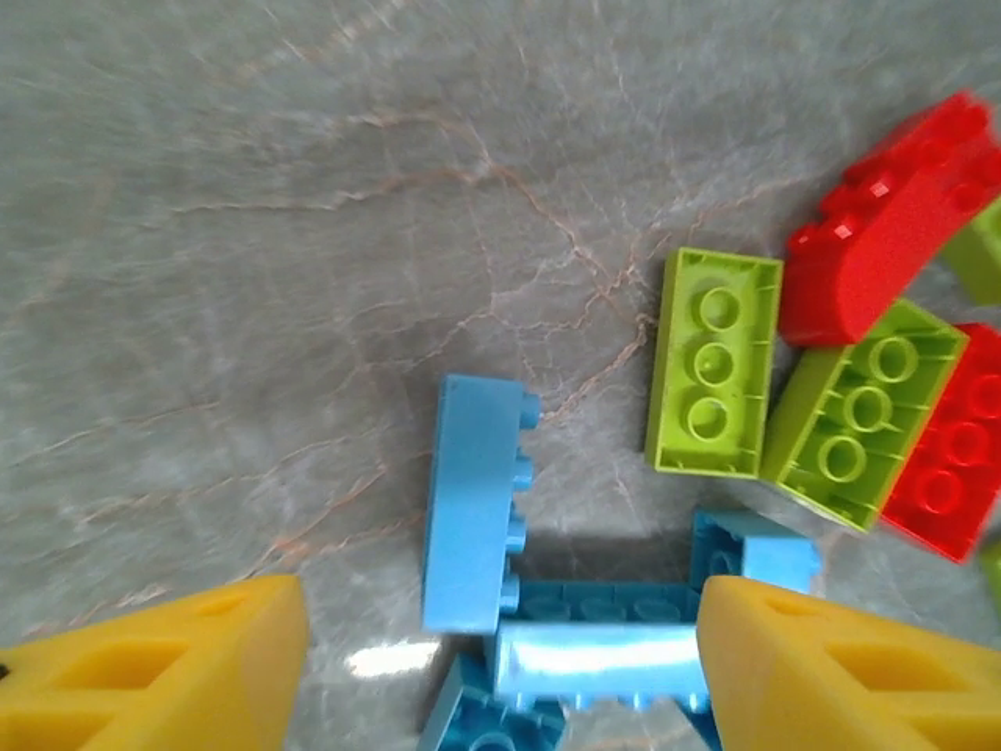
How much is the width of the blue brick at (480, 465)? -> roughly 0.021 metres
